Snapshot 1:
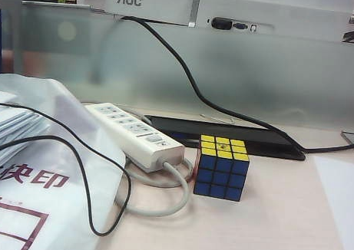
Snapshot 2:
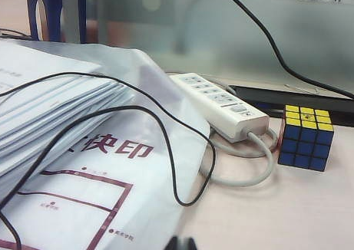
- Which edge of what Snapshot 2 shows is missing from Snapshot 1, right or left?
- left
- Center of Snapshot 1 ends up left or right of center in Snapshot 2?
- right
